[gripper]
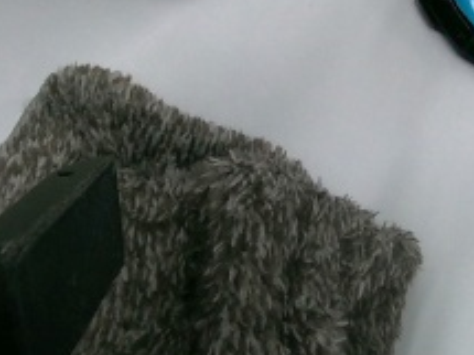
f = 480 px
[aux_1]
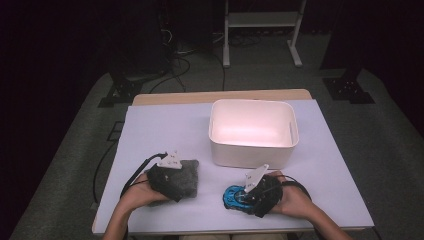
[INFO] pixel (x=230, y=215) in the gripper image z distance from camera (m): 0.11
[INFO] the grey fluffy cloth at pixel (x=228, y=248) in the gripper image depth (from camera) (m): 0.11
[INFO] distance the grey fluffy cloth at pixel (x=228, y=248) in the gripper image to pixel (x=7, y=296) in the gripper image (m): 0.05
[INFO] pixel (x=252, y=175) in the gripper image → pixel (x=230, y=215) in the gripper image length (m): 0.01
